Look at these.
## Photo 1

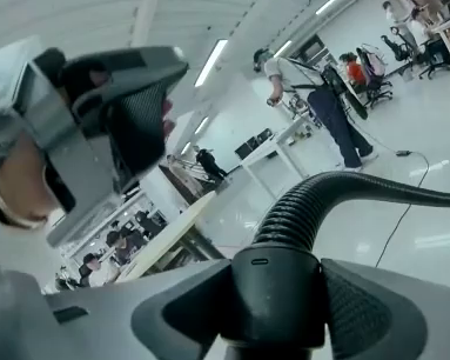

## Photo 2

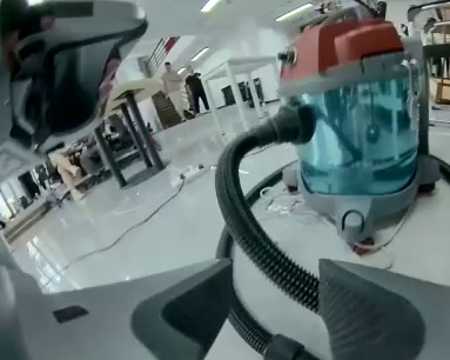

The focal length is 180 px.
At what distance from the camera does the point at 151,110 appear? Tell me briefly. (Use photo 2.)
Estimated at 610 centimetres.
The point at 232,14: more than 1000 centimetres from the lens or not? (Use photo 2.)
No.
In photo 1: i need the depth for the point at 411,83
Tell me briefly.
The camera is 195 centimetres from the point at 411,83.
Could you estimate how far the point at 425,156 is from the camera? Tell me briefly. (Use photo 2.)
That's 26 centimetres.
